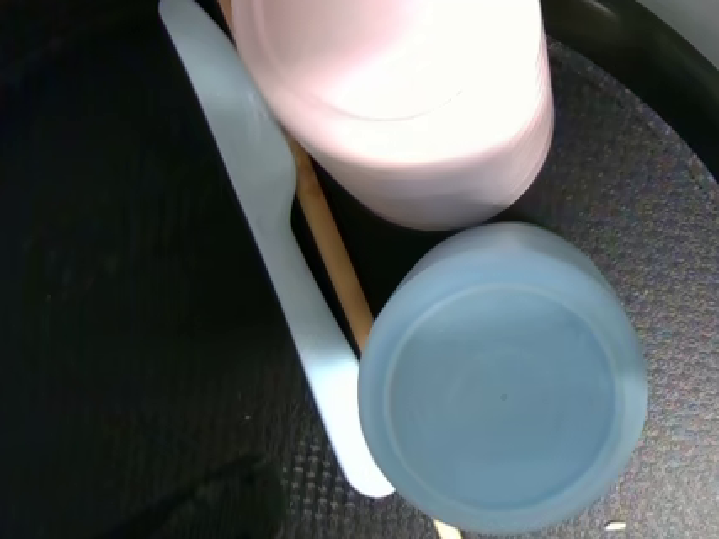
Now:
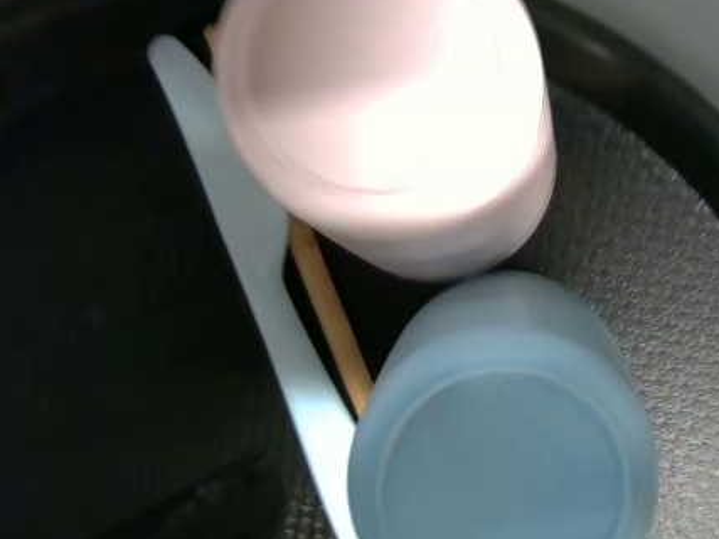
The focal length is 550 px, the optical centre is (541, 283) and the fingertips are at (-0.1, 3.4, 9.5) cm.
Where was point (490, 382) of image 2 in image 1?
[491, 300]
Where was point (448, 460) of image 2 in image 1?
[451, 373]
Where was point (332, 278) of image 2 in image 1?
[339, 229]
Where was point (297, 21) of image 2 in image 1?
out of view
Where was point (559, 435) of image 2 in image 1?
[555, 351]
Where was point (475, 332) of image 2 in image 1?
[476, 257]
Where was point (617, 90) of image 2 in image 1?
[614, 45]
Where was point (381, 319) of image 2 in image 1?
[385, 271]
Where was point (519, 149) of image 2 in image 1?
[520, 94]
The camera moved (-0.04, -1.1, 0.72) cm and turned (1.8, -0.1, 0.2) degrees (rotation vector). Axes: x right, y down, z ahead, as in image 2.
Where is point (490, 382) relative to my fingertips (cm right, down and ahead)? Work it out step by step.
In image 1: (491, 300)
Lens distortion: small
Without the rotation = (491, 300) rotated by (-1.8, 0.1, -0.2) degrees = (492, 317)
Disparity in y = 317 - 382 = -65 px
Pixels from centre = 317 - 283 = 34 px
Depth = (focal length * move down - pixels from centre * move ahead) / disparity = (550 * (-1.1) - 34 * 0.72) / (-65) = (-605 - 24.48) / (-65) = -629.48 / (-65) = 9.7 cm
Right of the camera = (x - centre x) * depth / focal length = (490 - 541) * 9.7 / 550 = -0.9 cm
Down from the camera = (y - centre y) * depth / focal length = (382 - 283) * 9.7 / 550 = 1.7 cm
Offset = (right, down, depth) - fingertips = (-0.9, 1.7, 9.7) - (-0.1, 3.4, 9.5) = (-0.8, -1.7, 0.2) cm
Would the fingertips close on that exact spot? maybe
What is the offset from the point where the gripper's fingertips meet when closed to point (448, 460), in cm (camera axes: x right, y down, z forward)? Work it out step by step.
In image 1: (451, 373)
Lens distortion: small
Without the rotation = (451, 373) rotated by (-1.8, 0.1, -0.2) degrees = (452, 391)
Disparity in y = 391 - 460 = -69 px
Pixels from centre = 391 - 283 = 108 px
Depth = (focal length * move down - pixels from centre * move ahead) / disparity = (550 * (-1.1) - 108 * 0.72) / (-69) = (-605 - 77.76) / (-69) = -682.76 / (-69) = 9.9 cm
Right of the camera = (x - centre x) * depth / focal length = (448 - 541) * 9.9 / 550 = -1.7 cm
Down from the camera = (y - centre y) * depth / focal length = (460 - 283) * 9.9 / 550 = 3.2 cm
Offset = (right, down, depth) - fingertips = (-1.7, 3.2, 9.9) - (-0.1, 3.4, 9.5) = (-1.6, -0.2, 0.4) cm
Would the fingertips close on that exact spot? yes
